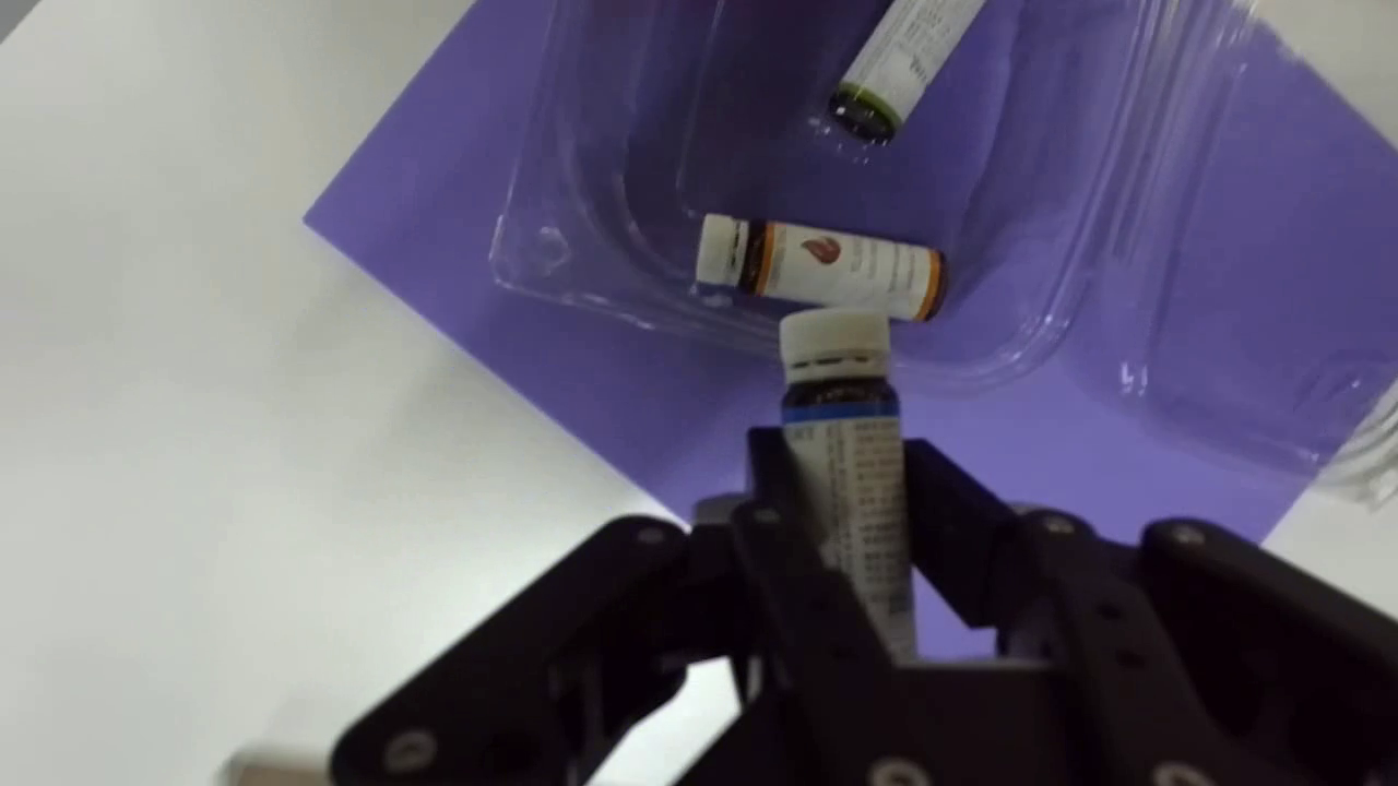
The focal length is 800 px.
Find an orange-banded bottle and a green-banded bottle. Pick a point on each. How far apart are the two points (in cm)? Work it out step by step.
Orange-banded bottle: at (846, 266), depth ~ 24.8 cm
Green-banded bottle: at (908, 60), depth ~ 24.9 cm
Gap in the image plane ~ 6.7 cm
Depth gap = 24.9 - 24.8 = 0.1 cm
Total distance = sqrt(gap in the image plane**2 + depth gap**2) = sqrt(6.7**2 + 0.1**2) = 6.7 cm
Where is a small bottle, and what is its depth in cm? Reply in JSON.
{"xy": [840, 350], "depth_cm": 16.2}
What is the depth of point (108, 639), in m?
0.27
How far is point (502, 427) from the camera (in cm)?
27.4
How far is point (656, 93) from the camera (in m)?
0.27
